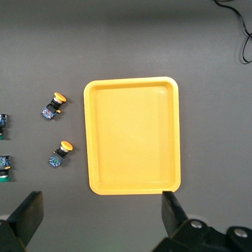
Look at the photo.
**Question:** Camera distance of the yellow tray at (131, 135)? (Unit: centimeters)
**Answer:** Close to 60.7 centimeters.

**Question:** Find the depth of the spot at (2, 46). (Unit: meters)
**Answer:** Depth: 0.592 meters.

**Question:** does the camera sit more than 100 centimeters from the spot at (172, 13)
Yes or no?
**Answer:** no

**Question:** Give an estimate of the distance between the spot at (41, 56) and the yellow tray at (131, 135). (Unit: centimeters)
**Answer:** They're about 36.1 centimeters apart.

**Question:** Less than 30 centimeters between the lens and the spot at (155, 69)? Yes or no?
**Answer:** no

